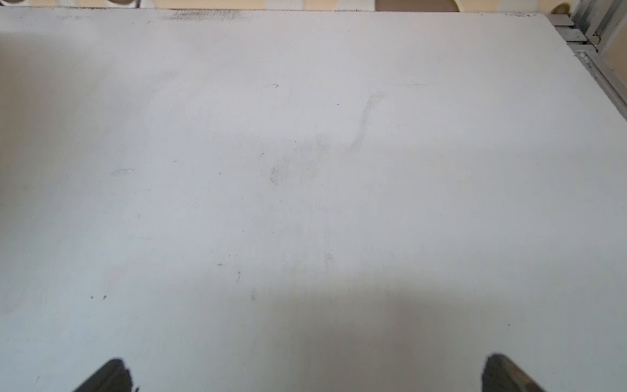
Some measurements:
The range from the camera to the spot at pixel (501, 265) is 0.22 metres.
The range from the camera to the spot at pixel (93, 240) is 0.21 metres.
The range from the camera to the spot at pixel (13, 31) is 0.35 metres.
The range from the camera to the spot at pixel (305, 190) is 0.24 metres.
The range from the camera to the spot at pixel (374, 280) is 0.21 metres.
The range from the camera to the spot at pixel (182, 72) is 0.31 metres.
